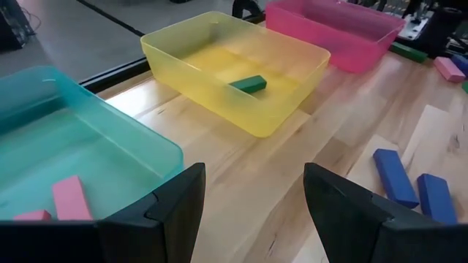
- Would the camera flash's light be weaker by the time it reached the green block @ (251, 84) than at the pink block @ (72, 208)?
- Yes
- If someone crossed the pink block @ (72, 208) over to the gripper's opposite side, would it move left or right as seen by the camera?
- Right
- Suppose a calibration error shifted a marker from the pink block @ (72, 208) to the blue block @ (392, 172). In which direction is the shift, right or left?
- Right
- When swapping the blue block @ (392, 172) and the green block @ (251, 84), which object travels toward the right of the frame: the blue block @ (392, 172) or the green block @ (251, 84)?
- The green block
